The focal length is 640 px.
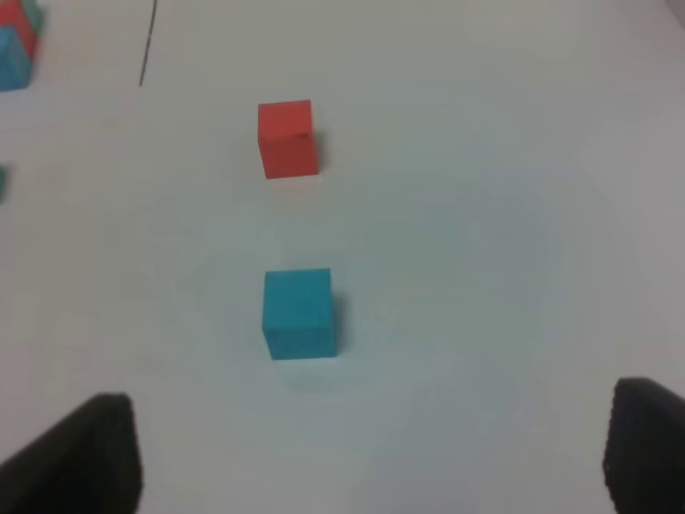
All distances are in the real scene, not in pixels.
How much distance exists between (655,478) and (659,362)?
293mm

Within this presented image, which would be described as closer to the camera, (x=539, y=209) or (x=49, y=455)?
(x=49, y=455)

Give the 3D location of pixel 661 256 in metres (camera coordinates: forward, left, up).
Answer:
(0.409, -0.202, 0.003)

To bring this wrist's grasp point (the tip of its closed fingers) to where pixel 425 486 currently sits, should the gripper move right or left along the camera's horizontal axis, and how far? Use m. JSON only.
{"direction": "right", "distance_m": 0.039}

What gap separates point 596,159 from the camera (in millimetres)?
467

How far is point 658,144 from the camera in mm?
470

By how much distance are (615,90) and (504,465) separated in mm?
323

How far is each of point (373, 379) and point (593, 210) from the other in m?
0.194

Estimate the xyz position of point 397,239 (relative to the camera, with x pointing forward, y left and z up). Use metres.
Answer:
(0.438, -0.039, 0.015)

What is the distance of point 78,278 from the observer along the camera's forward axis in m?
0.443

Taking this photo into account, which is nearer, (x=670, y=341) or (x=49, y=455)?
(x=49, y=455)

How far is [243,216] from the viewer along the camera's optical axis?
46.5cm

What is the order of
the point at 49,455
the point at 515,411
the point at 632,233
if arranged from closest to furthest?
1. the point at 49,455
2. the point at 515,411
3. the point at 632,233

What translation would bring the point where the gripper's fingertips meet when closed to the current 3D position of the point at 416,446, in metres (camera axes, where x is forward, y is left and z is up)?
(0.229, -0.037, -0.069)

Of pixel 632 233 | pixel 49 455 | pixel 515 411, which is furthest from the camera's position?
pixel 632 233

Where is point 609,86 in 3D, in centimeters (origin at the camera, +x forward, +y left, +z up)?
(51.5, -21.3, 13.8)

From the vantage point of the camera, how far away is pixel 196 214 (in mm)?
471

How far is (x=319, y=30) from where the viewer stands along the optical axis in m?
0.600

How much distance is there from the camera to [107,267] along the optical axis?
448 millimetres

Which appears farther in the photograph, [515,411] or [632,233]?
[632,233]

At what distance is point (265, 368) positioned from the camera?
38.6cm

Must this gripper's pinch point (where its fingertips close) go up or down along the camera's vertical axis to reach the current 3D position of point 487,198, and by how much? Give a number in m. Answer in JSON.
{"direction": "up", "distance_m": 0.075}

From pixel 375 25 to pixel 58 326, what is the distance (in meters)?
0.380

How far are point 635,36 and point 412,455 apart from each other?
1.362ft

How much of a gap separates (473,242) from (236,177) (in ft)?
0.610

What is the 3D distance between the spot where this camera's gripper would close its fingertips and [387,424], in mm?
246

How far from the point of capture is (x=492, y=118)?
505mm
